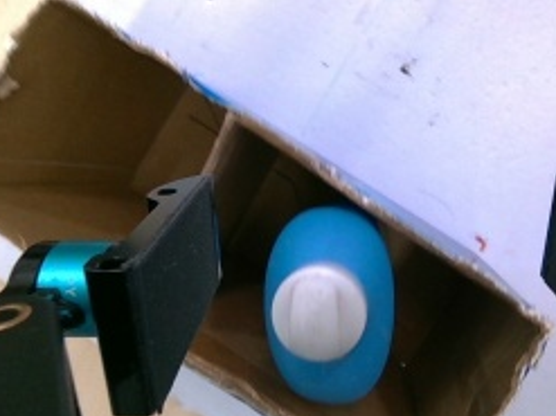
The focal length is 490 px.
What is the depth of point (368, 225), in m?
0.20
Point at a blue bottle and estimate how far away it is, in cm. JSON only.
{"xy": [332, 315], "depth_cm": 16.2}
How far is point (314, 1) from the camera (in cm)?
35.6
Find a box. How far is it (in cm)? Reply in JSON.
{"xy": [75, 138], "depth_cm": 27.8}
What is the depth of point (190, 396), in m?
0.37
